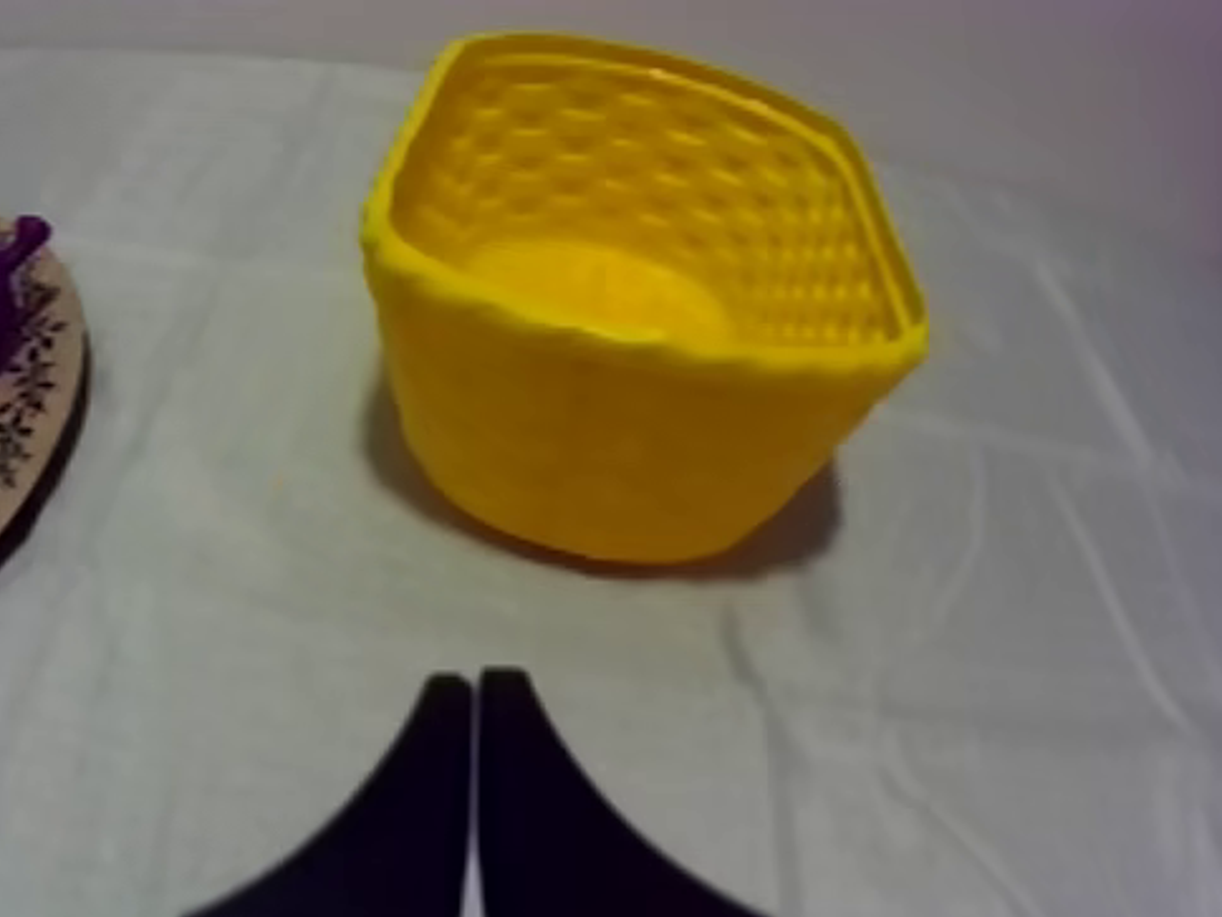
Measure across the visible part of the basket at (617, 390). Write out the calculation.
True size: about 16.1 cm
Edge pixels: (368, 207), (872, 401)
Apparent size = sqrt((872 - 368)^2 + (401 - 207)^2) = 540 px
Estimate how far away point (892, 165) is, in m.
0.626
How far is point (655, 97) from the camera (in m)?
0.420
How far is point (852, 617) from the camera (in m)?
0.342
